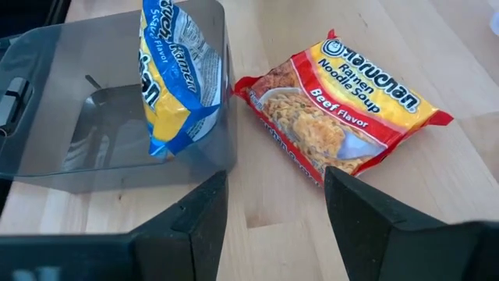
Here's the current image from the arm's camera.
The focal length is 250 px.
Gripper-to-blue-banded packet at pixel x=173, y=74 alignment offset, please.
left: 53 millimeters, up: 40 millimeters

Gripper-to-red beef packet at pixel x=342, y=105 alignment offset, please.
right: 64 millimeters, up: 10 millimeters

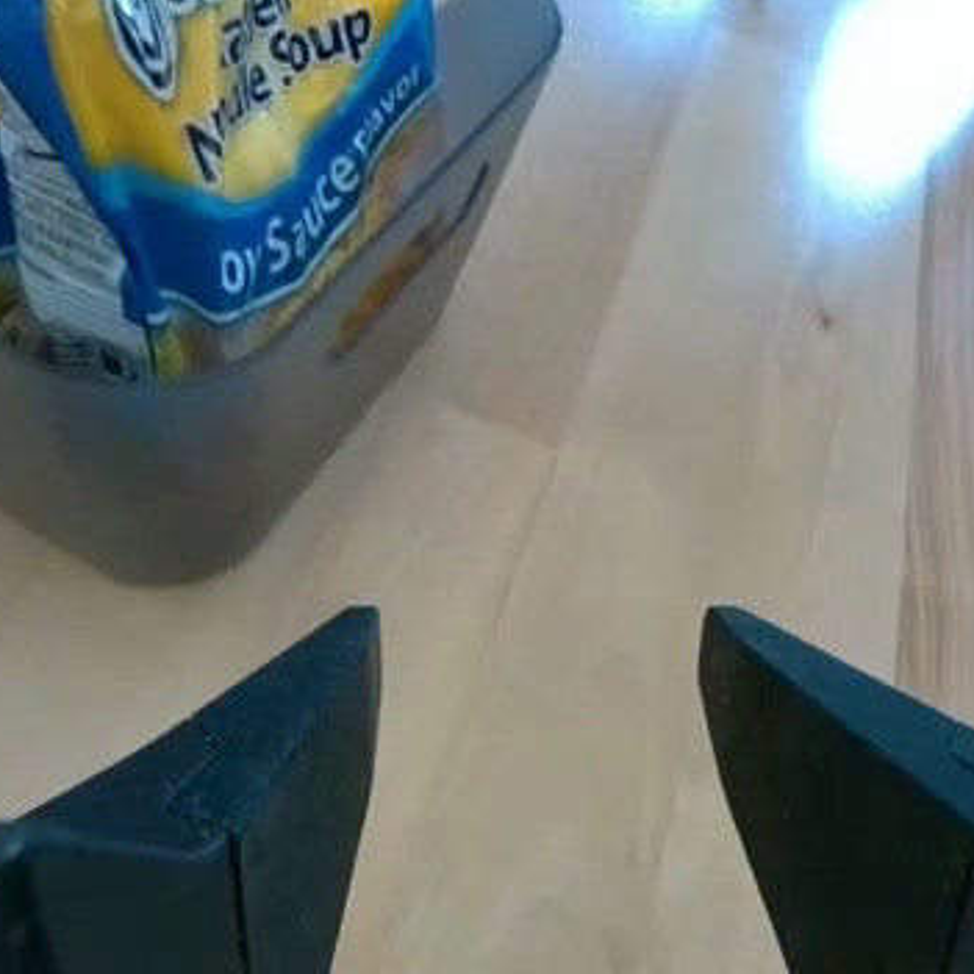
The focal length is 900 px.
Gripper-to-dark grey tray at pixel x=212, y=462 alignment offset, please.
left: 51 millimeters, up: 7 millimeters

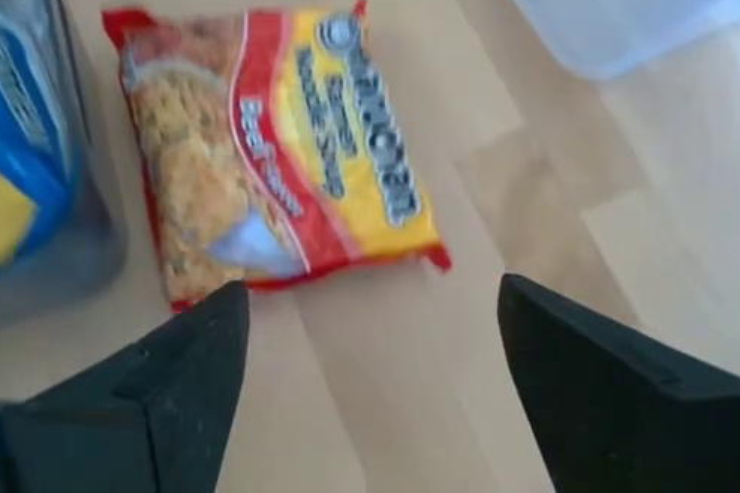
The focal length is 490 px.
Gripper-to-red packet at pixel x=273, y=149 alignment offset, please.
left: 30 millimeters, up: 16 millimeters

